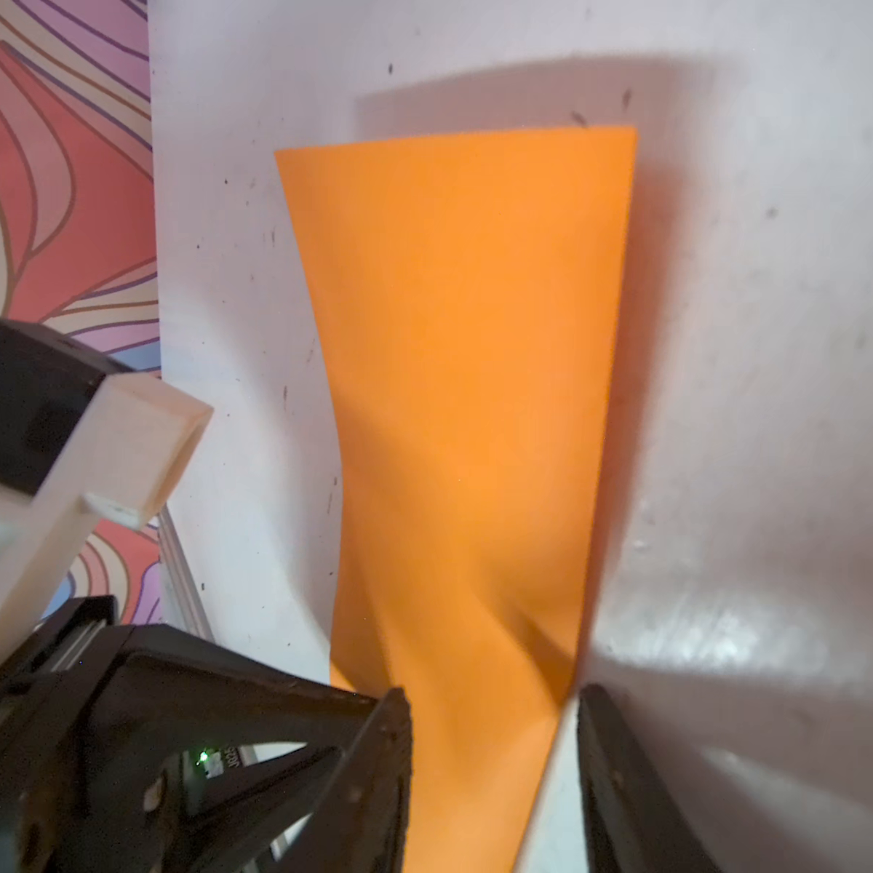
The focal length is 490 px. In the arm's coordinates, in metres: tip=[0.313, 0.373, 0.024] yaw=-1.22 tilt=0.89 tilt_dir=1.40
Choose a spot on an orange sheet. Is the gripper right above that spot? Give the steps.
Orange sheet: pixel (462, 238)
Going straight down, the gripper lands at: (554, 686)
Error right in the picture ≈ -0.010 m
Error up in the picture ≈ 0.087 m
Picture right, in the arm's axes = (cos(yaw), sin(yaw)) = (cos(-1.22), sin(-1.22)) = (0.344, -0.939)
Picture up, in the arm's axes = (-sin(yaw), cos(yaw)) = (0.939, 0.344)
Move = error right · picture right + error up · picture up = -0.010 · (0.344, -0.939) + 0.087 · (0.939, 0.344) = (0.078, 0.039) m
Target = tip + move = (0.313, 0.373) + (0.078, 0.039) = (0.391, 0.412) m
Length of the move = √(0.078² + 0.039²) = 0.087 m
Lined up (within 0.02 m)? 0.087 ≥ 0.02, so no
